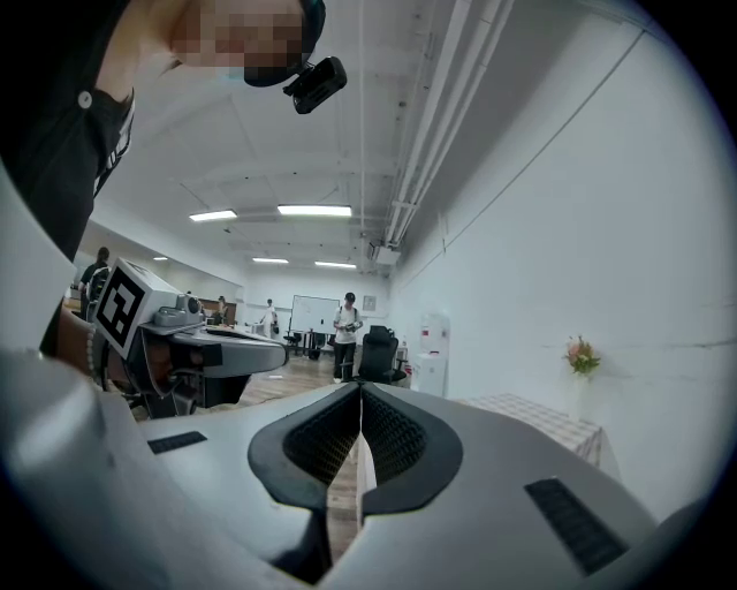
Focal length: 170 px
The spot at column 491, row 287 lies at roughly 114.8 cm from the camera.
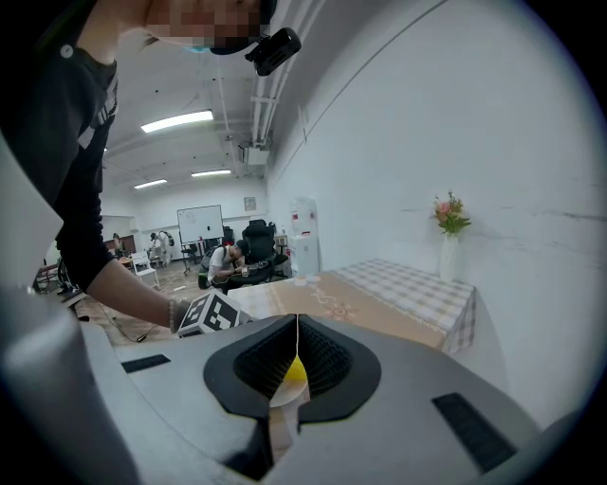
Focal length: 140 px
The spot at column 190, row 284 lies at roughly 256.3 cm from the camera.
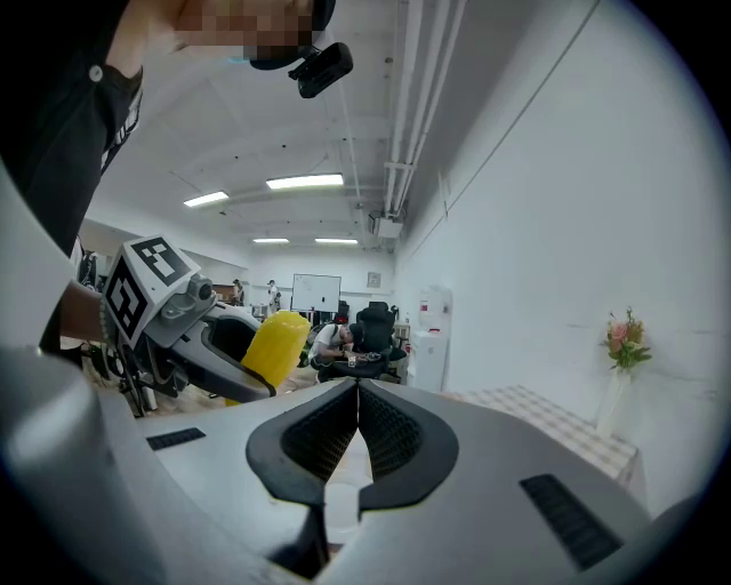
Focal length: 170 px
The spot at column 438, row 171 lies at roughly 182.5 cm from the camera.
